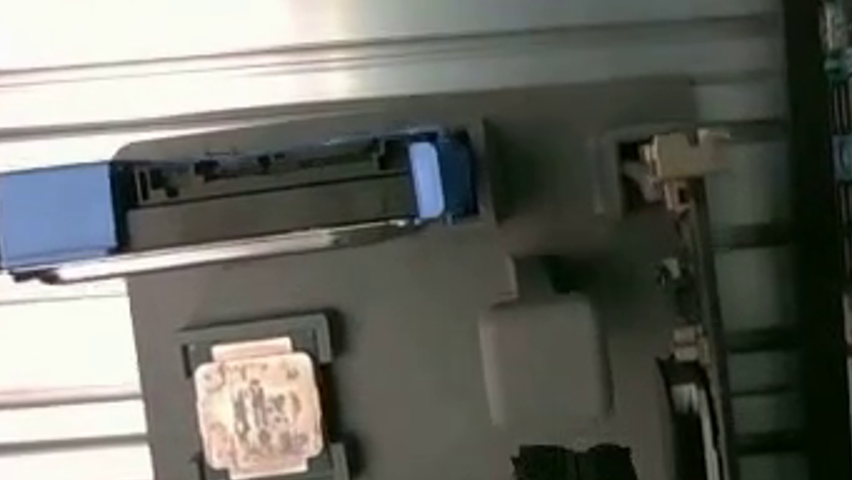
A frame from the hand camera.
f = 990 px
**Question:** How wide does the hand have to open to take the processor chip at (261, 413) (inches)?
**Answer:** 1.7

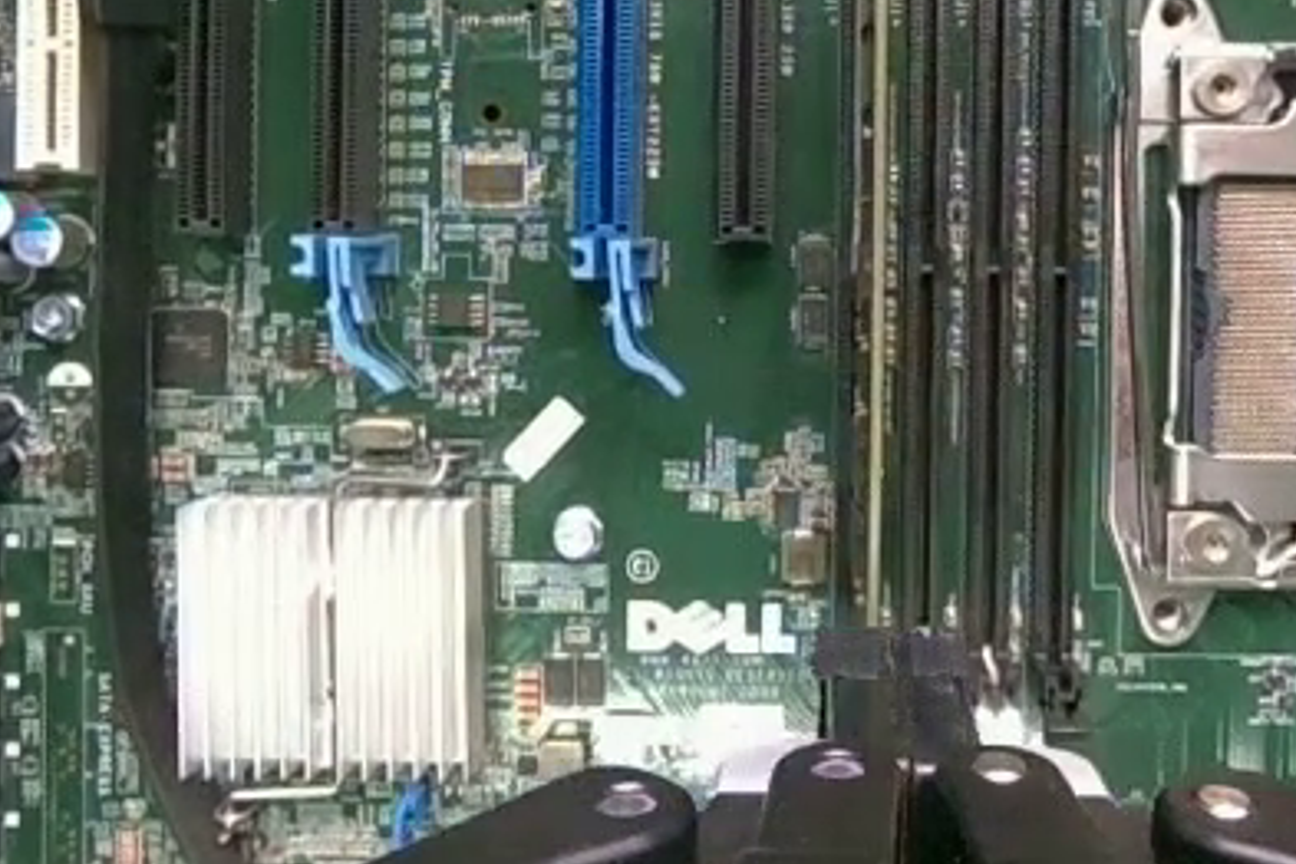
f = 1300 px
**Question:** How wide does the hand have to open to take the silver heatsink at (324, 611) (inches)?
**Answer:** 1.8

